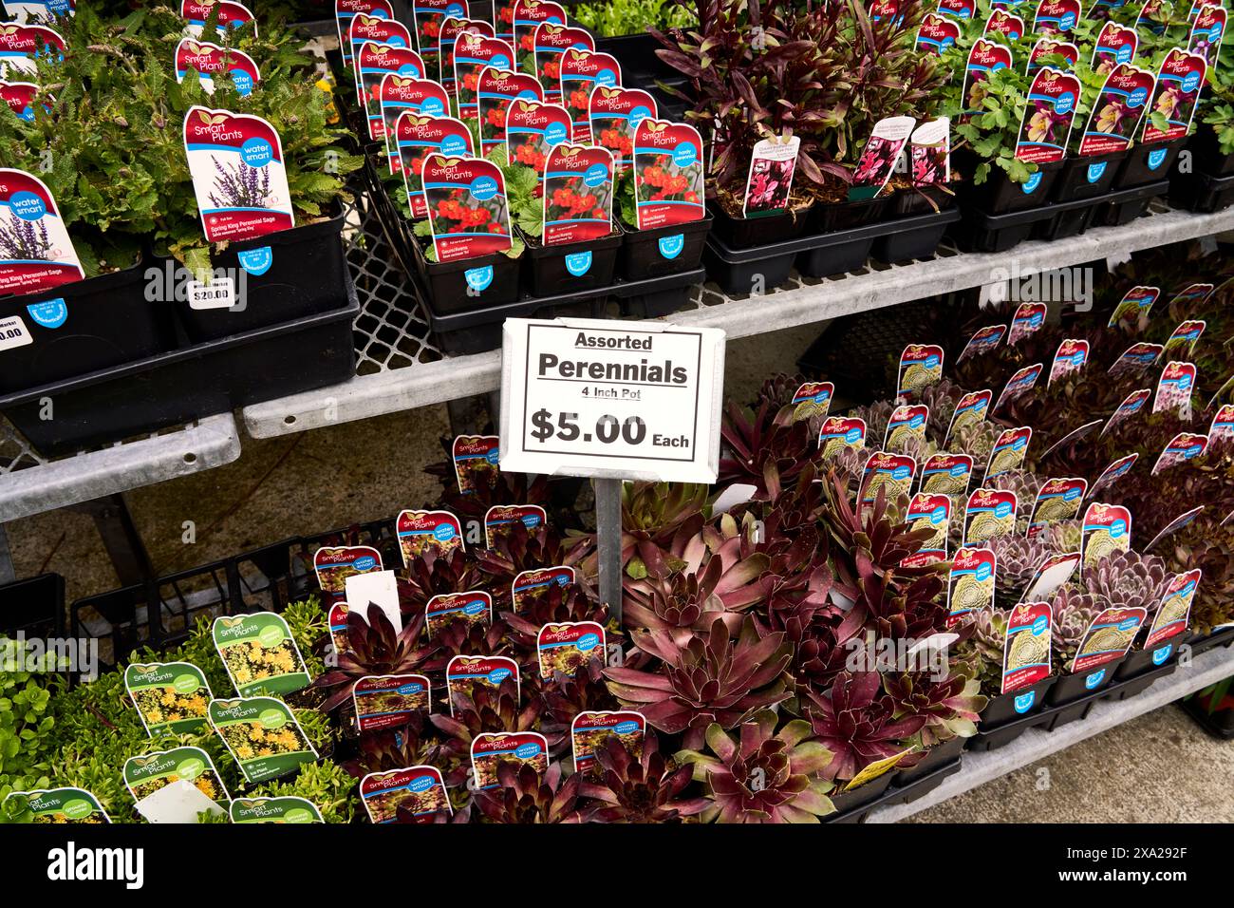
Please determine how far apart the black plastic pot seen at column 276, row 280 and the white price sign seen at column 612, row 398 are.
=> 29.4 centimetres
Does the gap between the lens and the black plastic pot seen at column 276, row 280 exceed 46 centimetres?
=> yes
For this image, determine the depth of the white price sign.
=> 94.9 centimetres
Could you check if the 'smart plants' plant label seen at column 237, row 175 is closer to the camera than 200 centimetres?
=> yes
